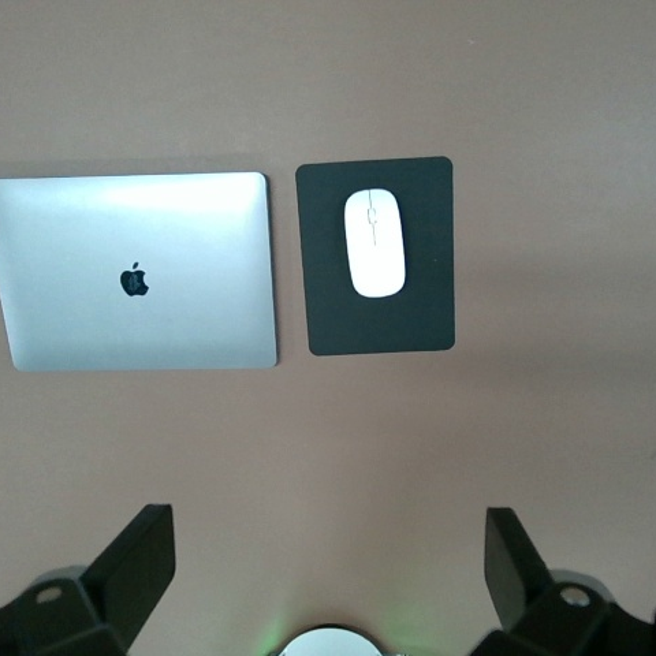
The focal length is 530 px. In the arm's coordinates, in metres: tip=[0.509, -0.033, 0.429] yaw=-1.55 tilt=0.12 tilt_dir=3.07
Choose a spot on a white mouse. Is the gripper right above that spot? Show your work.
White mouse: pixel (375, 238)
Spot straight below the gripper: (357, 307)
Gap right in the image ≈ 0.021 m
Gap up in the image ≈ 0.077 m
Image right, in the arm's axes = (cos(yaw), sin(yaw)) = (cos(-1.55), sin(-1.55)) = (0.021, -1.000)
Image up, in the arm's axes = (-sin(yaw), cos(yaw)) = (1.000, 0.021)
Move = gap right × image right + gap up × image up = 0.021 × (0.021, -1.000) + 0.077 × (1.000, 0.021) = (0.077, -0.019) m
Goal = tip + move = (0.509, -0.033) + (0.077, -0.019) = (0.586, -0.052) m
Length of the move = √(0.077² + (-0.019)²) = 0.079 m
Lined up (within 0.02 m)? 0.079 ≥ 0.02, so no
